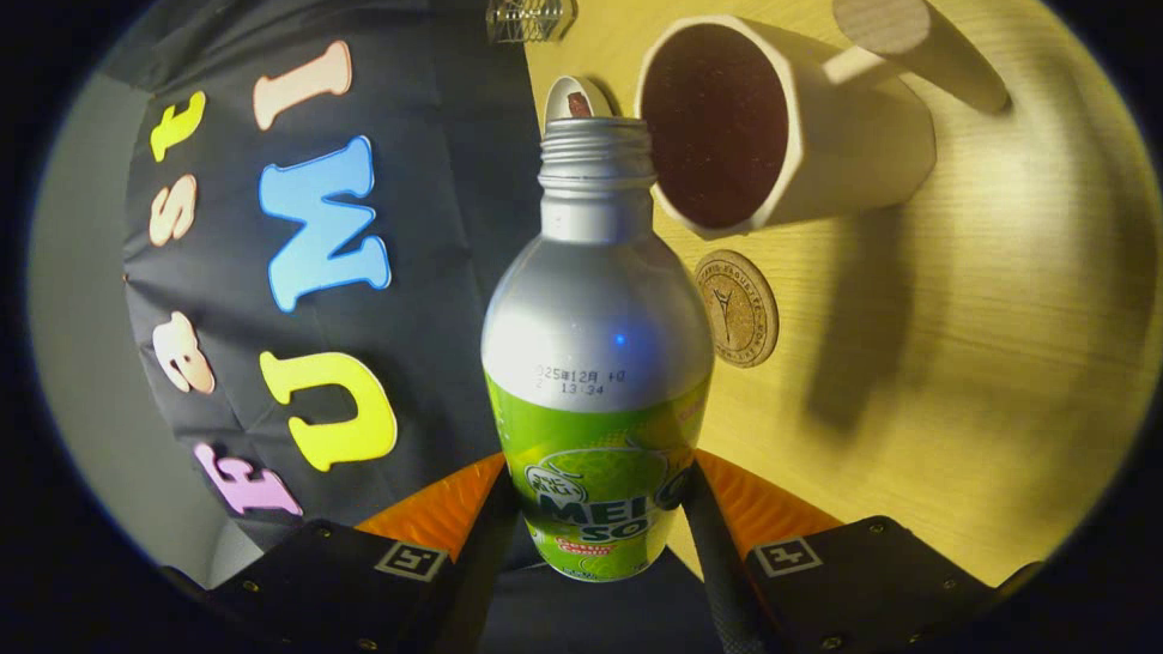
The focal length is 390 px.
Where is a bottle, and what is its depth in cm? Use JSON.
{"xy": [597, 335], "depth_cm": 8.4}
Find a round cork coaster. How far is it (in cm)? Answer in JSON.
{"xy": [730, 282], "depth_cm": 30.6}
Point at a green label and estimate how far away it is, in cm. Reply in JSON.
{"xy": [597, 461], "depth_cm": 9.4}
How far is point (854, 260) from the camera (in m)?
0.197
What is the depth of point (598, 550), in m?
0.114
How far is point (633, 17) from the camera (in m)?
0.282
